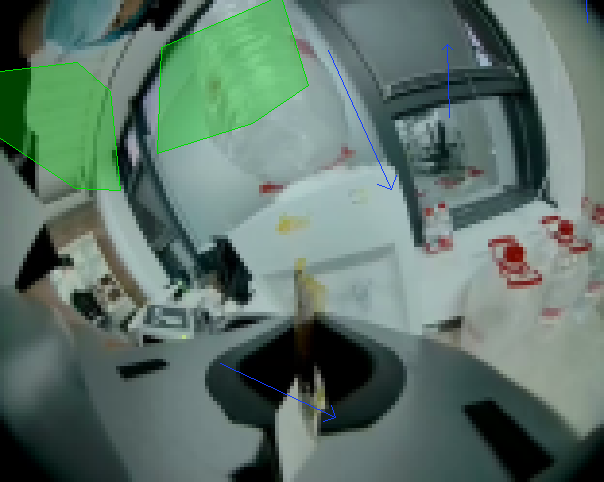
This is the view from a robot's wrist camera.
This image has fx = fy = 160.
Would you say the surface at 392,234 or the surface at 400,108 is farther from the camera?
the surface at 400,108

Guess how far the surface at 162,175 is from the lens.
129.2cm

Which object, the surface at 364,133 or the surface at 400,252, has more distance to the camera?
the surface at 364,133

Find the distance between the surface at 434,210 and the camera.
58.8cm

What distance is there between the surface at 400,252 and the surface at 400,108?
79.1cm

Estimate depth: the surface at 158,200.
132.4cm

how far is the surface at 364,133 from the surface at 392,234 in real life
72.0cm

